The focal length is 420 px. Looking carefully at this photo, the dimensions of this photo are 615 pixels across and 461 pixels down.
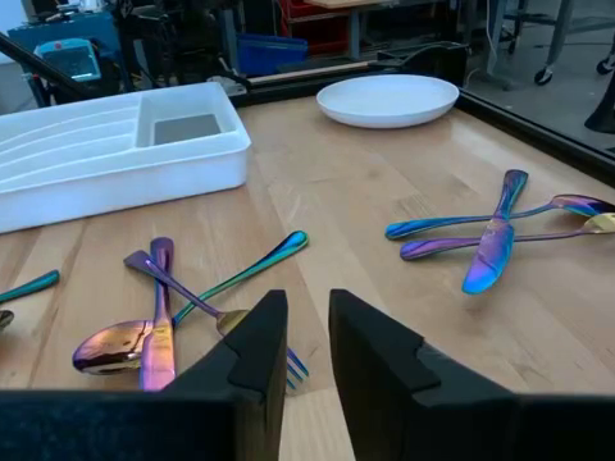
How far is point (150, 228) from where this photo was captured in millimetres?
381

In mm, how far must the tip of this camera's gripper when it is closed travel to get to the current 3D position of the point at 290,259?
224

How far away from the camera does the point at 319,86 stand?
27.78 inches

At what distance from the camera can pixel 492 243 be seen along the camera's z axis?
32.2cm

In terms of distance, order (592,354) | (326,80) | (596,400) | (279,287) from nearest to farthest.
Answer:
(596,400) < (592,354) < (279,287) < (326,80)

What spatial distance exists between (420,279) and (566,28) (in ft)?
12.31

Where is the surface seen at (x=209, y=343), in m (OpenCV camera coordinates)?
(-0.063, 0.073, 0.261)

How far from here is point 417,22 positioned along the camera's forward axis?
356.5 centimetres

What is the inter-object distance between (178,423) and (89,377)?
0.833 ft

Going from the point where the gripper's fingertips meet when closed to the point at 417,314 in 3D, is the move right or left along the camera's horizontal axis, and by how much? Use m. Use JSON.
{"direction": "right", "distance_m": 0.070}

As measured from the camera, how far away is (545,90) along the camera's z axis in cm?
325.5

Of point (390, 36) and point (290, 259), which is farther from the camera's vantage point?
point (390, 36)

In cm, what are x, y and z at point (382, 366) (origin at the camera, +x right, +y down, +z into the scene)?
(1.2, 2.3, 7.0)

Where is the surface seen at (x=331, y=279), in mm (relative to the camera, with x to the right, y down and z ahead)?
(17, 36, 309)

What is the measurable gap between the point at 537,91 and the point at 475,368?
3586 millimetres

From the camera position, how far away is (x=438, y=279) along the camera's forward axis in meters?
0.30

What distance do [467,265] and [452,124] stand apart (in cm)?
29.1

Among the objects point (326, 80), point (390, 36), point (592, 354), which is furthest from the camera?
point (390, 36)

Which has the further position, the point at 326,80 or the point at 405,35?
the point at 405,35

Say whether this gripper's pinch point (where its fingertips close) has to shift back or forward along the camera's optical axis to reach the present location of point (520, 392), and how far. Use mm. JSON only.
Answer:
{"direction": "forward", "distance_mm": 115}

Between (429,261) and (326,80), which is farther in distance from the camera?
(326,80)

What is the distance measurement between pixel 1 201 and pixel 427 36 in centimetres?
390.2

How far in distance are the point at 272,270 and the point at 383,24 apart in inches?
143.70

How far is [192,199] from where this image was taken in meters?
0.42

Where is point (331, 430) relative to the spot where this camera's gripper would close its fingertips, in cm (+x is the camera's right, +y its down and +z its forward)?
(1.1, 8.2, 10.1)

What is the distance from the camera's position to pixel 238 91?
691 mm

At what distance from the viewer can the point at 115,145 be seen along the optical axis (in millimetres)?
478
